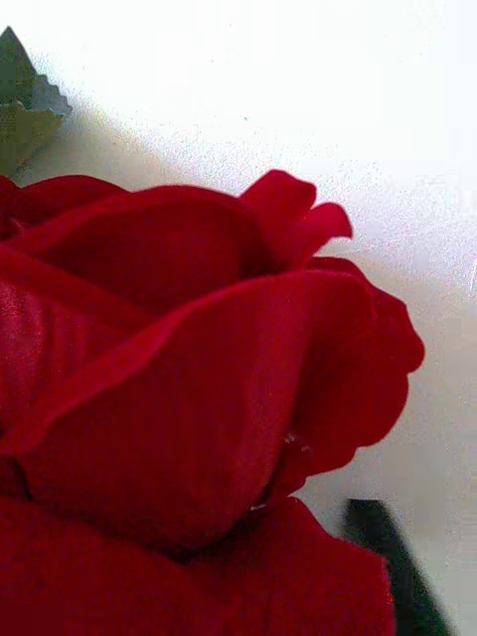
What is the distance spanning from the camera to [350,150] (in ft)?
0.323

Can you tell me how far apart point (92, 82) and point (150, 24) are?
2.2cm

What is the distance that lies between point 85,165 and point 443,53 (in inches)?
3.78

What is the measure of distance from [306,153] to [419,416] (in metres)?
0.073

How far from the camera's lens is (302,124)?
3.93 inches

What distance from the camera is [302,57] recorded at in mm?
99

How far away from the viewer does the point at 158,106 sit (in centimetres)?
10.4

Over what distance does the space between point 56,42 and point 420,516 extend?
0.160m

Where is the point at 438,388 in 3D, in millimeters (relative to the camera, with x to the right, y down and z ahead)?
(52, 17, 98)

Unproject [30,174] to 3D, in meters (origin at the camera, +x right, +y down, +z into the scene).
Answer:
(-0.057, -0.041, 0.109)

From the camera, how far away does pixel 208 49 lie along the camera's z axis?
0.102 meters

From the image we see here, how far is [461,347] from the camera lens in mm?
97

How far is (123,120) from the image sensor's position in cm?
10.5

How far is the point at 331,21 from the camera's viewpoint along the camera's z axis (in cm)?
9.8

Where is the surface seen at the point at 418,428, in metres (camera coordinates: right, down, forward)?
(0.047, 0.028, 0.098)

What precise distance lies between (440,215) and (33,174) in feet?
0.359

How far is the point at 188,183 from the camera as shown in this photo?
104 mm

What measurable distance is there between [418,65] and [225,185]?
0.056 metres
